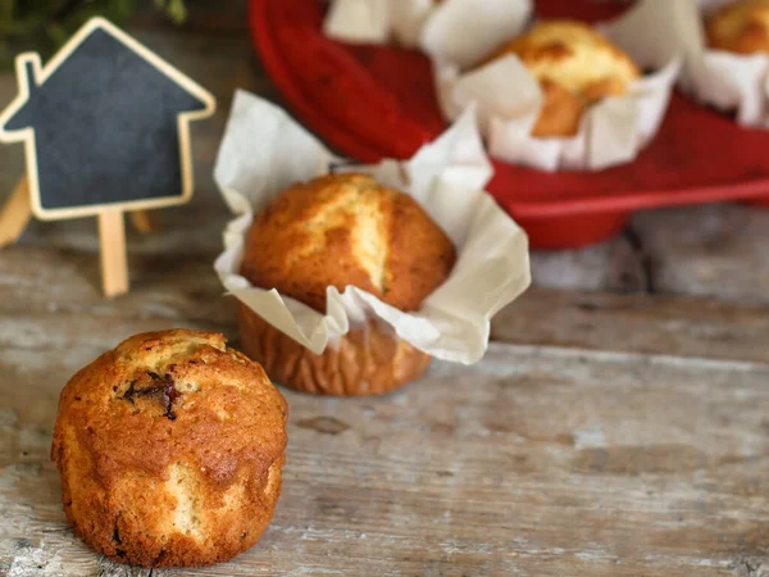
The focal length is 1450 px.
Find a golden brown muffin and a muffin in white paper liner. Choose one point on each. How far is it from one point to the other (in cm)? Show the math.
Golden brown muffin: pixel (169, 450), depth ≈ 37.7 cm
Muffin in white paper liner: pixel (429, 181), depth ≈ 47.8 cm
Difference across the image ≈ 10.5 cm
Depth difference = 47.8 − 37.7 = 10.1 cm
Total distance = √(difference across the image² + depth difference²) = √(10.5² + 10.1²) = 14.6 cm
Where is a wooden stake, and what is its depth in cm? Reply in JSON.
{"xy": [113, 253], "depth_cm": 48.3}
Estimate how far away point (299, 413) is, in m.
0.446
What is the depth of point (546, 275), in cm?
52.5
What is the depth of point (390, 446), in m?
0.435
